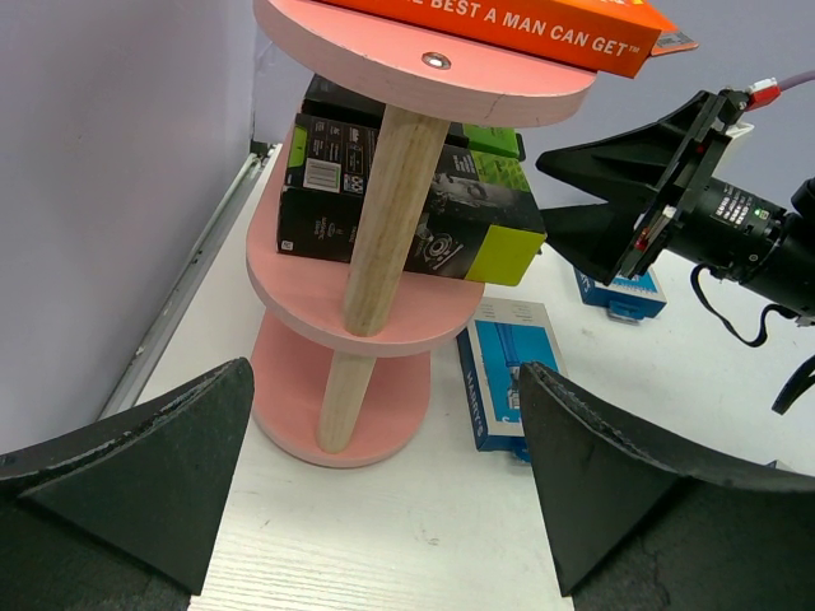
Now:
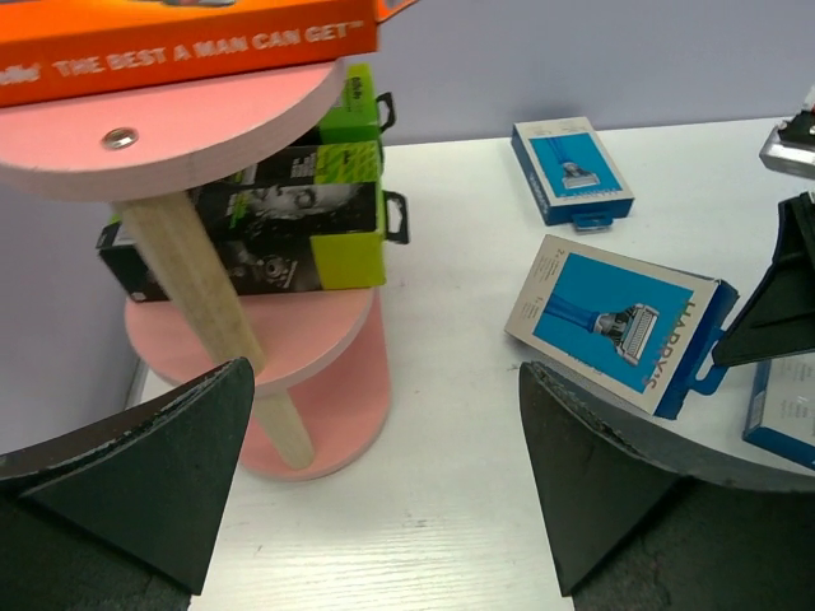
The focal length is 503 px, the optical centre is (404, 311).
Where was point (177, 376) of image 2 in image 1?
[297, 311]
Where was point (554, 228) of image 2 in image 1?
[589, 307]
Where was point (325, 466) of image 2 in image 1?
[355, 457]
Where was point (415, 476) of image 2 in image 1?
[435, 494]
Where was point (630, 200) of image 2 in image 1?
[662, 304]
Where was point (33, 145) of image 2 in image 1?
[356, 38]
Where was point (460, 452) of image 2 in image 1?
[480, 483]
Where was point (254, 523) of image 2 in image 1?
[265, 496]
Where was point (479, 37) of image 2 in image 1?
[568, 123]
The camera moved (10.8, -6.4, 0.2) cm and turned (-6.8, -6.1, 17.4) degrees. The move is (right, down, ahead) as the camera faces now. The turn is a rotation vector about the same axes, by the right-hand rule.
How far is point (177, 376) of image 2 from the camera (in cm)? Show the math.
In image 1: (297, 311)
Lens distortion: small
Without the rotation = (297, 311) rotated by (6.8, 6.1, -17.4) degrees = (347, 276)
Disparity in x = 347 - 177 = 170 px
Pixels from centre = 347 - 404 = -57 px
Depth = (focal length × move right - pixels from centre × move ahead) / disparity = (503 × 10.8 - (-57) × 0.2) / 170 = (5432.4 - (-11.4)) / 170 = 5443.8 / 170 = 32.0 cm
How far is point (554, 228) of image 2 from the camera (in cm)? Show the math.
In image 1: (589, 307)
Lens distortion: small
Without the rotation = (589, 307) rotated by (6.8, 6.1, -17.4) degrees = (635, 179)
Disparity in x = 635 - 554 = 81 px
Pixels from centre = 635 - 404 = 231 px
Depth = (focal length × move right - pixels from centre × move ahead) / disparity = (503 × 10.8 - 231 × 0.2) / 81 = (5432.4 - 46.2) / 81 = 5386.2 / 81 = 66.5 cm
